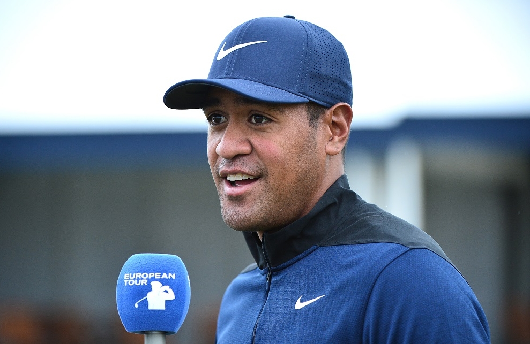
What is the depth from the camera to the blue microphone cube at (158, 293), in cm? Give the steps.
Edges: (153, 253), (153, 331)
Actual span parallel to the image plane: about 8.3 cm
Span in the image = 331 - 253 = 78 px
Focal length: about 3310 px
Depth = focal length * actual span / span in the image = 3310 * 8.3 / 78 = 352.2 cm
